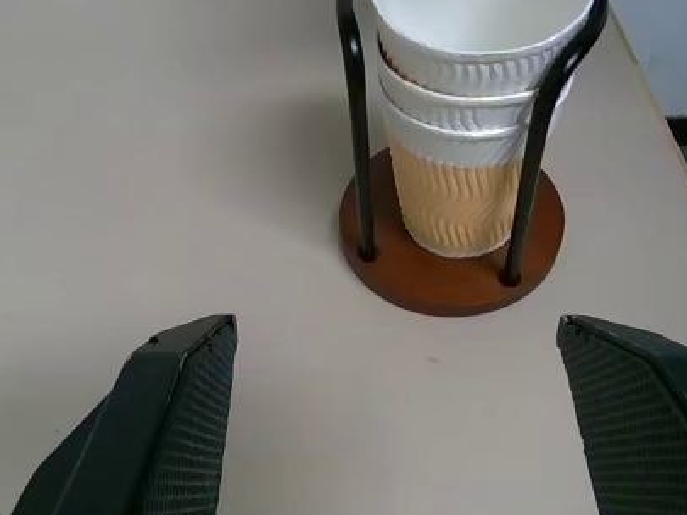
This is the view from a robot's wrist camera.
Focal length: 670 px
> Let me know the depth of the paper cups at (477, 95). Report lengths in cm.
Approximately 22.6 centimetres
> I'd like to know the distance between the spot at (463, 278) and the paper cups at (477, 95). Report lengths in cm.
Approximately 10.2 centimetres
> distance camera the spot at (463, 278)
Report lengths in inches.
Approximately 12.0 inches
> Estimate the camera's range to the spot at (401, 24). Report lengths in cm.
Approximately 24.2 centimetres
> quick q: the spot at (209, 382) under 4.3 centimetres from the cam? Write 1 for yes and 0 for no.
0
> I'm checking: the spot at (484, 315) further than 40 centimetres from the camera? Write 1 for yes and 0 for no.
0
